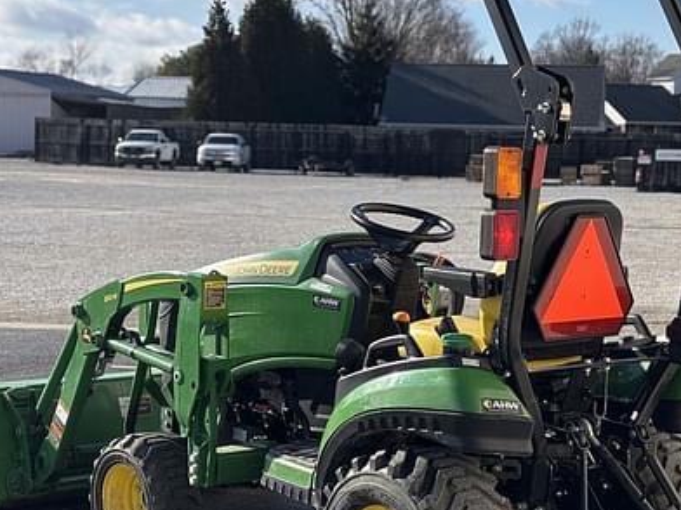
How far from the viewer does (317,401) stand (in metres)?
5.40

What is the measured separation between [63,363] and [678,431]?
2942 millimetres

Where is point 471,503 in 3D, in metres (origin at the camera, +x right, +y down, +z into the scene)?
(0.42, 0.80, 4.05)

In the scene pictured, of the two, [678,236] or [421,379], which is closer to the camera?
[421,379]

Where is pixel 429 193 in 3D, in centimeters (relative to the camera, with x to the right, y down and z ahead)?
(294, -203, 4140)

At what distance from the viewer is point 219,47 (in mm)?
67108

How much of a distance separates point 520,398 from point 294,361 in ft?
4.49

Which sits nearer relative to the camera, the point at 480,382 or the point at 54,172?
the point at 480,382

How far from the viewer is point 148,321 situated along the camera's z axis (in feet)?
19.5

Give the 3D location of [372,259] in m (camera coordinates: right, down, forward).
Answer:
(0.14, 0.02, 5.37)

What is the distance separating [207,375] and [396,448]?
1173 millimetres

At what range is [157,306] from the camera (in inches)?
232

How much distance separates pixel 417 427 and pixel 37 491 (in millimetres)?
2738

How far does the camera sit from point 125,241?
21.4m

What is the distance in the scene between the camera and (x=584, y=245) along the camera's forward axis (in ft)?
14.0

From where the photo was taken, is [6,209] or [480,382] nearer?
[480,382]

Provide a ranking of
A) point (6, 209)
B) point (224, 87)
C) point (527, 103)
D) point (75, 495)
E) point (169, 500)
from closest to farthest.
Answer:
point (527, 103) < point (169, 500) < point (75, 495) < point (6, 209) < point (224, 87)

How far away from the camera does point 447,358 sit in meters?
4.25

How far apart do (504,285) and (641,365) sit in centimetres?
106

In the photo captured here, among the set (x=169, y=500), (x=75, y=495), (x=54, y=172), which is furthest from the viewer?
(x=54, y=172)

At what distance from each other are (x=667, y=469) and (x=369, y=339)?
4.27 feet

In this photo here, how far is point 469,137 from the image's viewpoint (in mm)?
56624

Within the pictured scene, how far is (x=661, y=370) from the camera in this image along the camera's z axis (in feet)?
15.0
